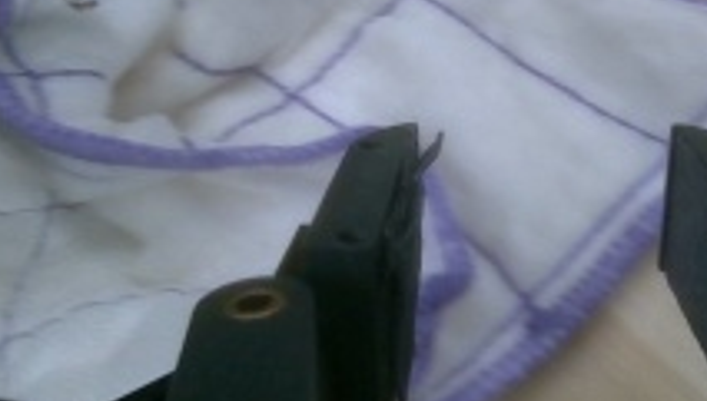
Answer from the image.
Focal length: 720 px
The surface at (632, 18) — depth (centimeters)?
15.8 cm
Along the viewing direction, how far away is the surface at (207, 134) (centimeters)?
18.1 cm
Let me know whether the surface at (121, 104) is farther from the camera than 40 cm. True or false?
false
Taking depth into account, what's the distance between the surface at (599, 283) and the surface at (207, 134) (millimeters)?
98 mm
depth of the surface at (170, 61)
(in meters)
0.193 m
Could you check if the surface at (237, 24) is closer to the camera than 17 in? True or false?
true
